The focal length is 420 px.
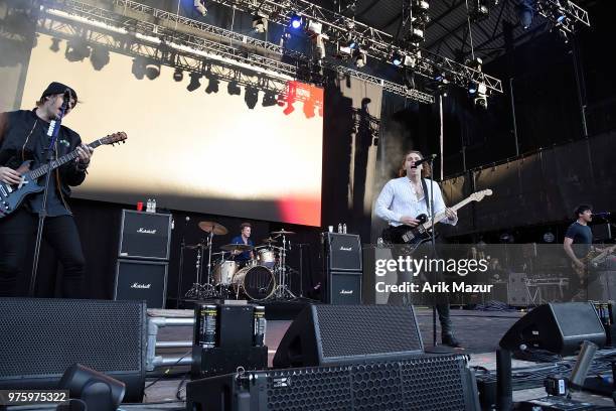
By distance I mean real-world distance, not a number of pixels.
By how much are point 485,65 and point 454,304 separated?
6493 millimetres

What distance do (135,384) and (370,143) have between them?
329 inches

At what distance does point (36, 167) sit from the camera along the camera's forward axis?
2814 mm

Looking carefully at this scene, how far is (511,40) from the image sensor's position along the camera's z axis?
34.5ft

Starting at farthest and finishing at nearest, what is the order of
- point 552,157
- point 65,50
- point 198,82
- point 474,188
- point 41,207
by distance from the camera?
point 474,188
point 552,157
point 198,82
point 65,50
point 41,207

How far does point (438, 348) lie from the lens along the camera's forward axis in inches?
109

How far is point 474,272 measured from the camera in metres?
9.48

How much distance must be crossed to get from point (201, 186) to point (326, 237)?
2.74 meters

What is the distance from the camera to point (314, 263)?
27.9 feet

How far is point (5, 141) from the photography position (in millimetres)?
2730

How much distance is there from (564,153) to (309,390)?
9349mm

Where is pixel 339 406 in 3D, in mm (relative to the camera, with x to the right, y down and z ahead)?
(89, 564, 1193)

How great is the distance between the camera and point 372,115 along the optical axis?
9562mm

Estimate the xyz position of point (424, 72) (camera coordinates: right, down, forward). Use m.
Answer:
(2.53, -2.90, 9.23)

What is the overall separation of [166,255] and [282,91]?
456cm

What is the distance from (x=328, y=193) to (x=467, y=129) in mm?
5279

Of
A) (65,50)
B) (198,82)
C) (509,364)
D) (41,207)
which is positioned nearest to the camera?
(509,364)

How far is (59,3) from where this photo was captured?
614cm

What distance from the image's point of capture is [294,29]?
7574 mm

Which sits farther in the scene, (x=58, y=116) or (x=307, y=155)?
(x=307, y=155)

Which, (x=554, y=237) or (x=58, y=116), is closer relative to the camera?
(x=58, y=116)

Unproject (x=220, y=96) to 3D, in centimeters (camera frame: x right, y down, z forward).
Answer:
(-154, -193, 752)

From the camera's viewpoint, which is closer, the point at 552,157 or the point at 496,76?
the point at 552,157
